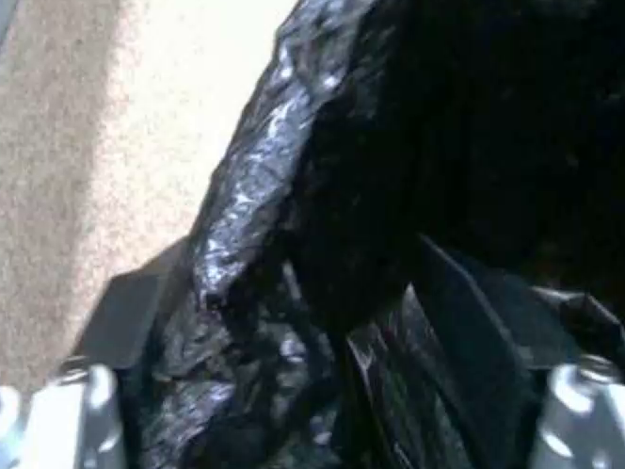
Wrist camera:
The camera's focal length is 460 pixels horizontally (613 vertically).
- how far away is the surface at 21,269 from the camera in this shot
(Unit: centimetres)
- 37.2 centimetres.
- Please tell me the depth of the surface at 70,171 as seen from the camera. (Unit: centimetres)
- Close to 39.7 centimetres.
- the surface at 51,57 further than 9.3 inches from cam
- Yes.
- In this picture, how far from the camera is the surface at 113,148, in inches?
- Somewhere near 15.9 inches.
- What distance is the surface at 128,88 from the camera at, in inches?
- Approximately 16.5 inches.
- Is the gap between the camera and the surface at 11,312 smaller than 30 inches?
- Yes.
